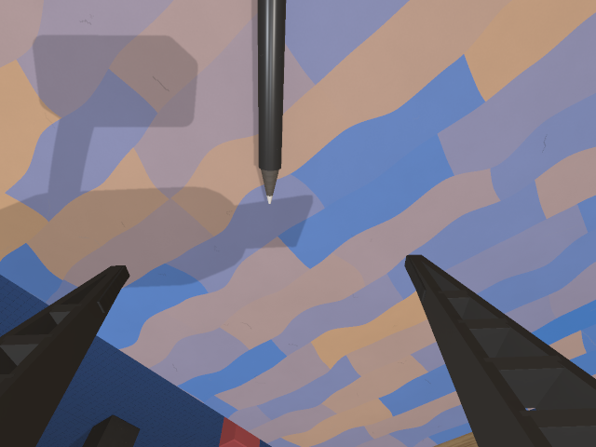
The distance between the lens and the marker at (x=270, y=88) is 15cm.
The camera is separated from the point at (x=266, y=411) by 29cm.
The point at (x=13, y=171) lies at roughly 17cm from the camera.
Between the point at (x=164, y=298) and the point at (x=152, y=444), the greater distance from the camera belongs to the point at (x=152, y=444).
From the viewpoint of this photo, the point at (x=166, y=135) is 17cm away.
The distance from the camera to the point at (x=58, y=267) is 21cm.
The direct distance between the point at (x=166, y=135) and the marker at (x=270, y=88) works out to 7cm.
